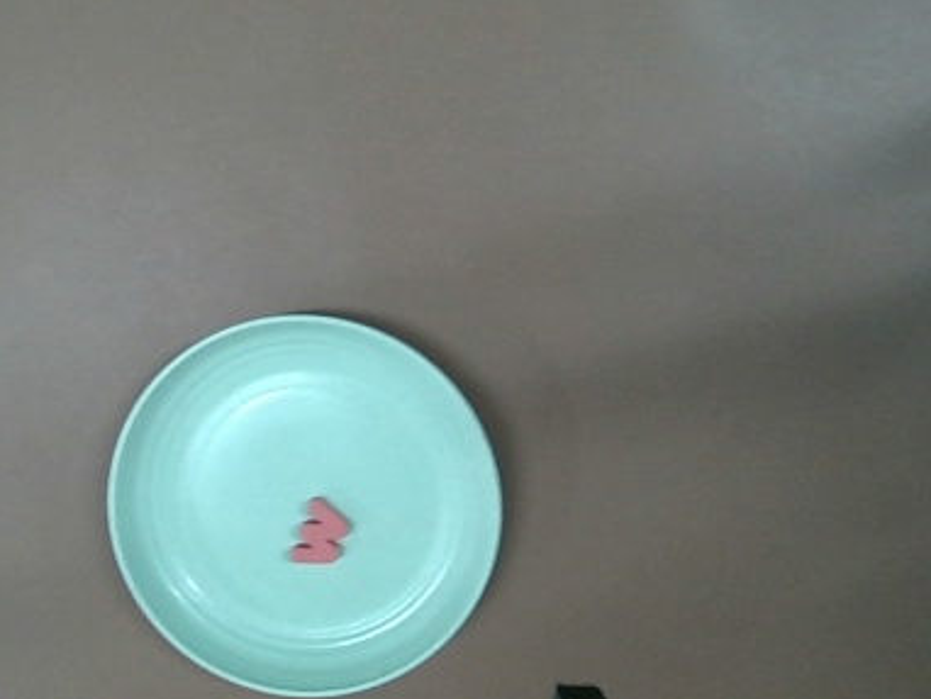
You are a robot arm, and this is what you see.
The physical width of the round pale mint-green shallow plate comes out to 200 millimetres.
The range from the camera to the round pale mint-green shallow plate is 505 millimetres.
